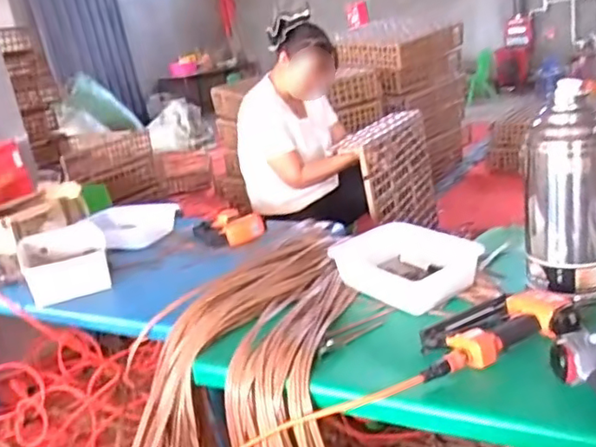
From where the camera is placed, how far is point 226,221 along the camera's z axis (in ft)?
5.193

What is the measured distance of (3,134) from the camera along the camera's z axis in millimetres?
1837

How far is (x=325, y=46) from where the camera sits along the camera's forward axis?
187.4cm

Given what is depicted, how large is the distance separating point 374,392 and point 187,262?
692 mm

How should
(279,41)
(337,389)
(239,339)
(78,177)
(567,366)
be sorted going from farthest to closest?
(78,177) > (279,41) > (239,339) > (337,389) > (567,366)

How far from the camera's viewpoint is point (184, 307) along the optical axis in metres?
1.160

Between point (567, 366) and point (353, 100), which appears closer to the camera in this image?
point (567, 366)

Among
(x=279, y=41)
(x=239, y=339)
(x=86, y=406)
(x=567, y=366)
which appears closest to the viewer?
(x=567, y=366)

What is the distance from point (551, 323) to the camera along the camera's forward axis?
2.924 ft

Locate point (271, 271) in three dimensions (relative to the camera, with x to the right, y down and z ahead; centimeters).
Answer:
(-5.2, 9.6, 118.1)

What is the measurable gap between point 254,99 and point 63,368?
1014 millimetres

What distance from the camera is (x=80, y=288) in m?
1.309

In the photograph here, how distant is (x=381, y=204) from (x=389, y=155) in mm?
170

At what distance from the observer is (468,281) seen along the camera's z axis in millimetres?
1112

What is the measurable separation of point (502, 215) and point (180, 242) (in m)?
1.460

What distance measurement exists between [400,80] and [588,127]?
6.428ft

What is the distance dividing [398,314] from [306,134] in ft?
3.329

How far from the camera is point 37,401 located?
5.250 ft

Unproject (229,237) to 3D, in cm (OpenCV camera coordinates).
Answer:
(-16.8, 3.5, 146.6)

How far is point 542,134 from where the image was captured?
961mm

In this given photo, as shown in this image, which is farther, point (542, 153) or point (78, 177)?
point (78, 177)

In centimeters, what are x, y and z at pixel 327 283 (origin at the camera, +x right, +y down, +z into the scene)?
(6.0, 12.1, 117.7)

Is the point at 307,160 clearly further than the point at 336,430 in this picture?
Yes
